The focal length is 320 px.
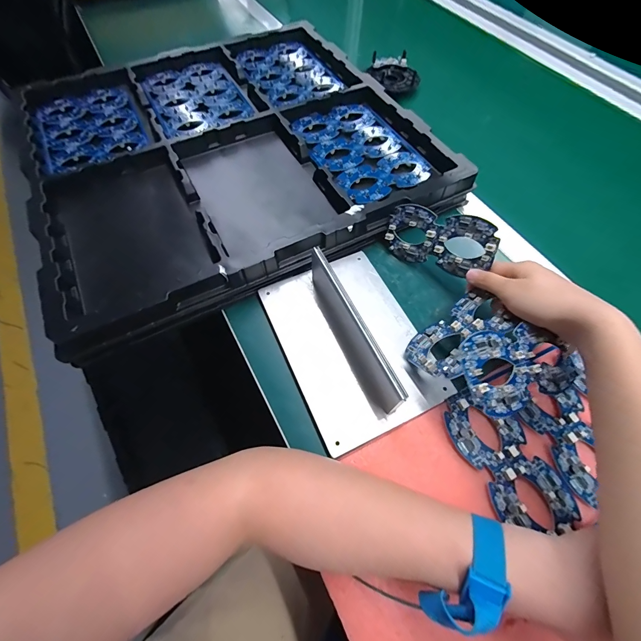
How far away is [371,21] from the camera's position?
110.0cm

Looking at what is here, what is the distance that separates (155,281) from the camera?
0.337 metres

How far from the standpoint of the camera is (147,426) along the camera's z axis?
62.1cm

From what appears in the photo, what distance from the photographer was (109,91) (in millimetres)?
519

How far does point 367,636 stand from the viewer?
0.759 ft

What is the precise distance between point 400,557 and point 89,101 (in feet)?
2.399

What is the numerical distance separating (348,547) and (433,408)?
14.4 cm

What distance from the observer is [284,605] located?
1.295 feet

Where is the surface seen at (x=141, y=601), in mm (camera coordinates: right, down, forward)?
(-104, 163, 183)

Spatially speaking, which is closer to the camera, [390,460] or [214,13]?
[390,460]

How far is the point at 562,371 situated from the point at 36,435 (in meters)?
1.373

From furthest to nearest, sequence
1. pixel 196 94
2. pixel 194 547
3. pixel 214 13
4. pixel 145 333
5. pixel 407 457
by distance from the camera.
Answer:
pixel 214 13, pixel 196 94, pixel 145 333, pixel 407 457, pixel 194 547

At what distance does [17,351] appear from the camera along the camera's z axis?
107.9 centimetres

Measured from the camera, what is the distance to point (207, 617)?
0.393 metres

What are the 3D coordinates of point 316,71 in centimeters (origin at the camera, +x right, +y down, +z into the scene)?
(-0.6, -44.3, 56.1)

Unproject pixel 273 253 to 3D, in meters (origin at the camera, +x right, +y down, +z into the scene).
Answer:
(-0.051, -0.074, 0.347)

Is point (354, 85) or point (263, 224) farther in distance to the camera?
point (354, 85)

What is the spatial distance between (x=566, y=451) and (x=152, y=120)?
645 millimetres

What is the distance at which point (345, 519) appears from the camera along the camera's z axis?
225 mm

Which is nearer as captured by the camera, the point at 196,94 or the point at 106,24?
the point at 196,94

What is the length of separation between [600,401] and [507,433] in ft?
0.278

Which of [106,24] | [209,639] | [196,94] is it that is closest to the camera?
[209,639]

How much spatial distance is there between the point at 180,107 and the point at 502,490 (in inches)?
25.77
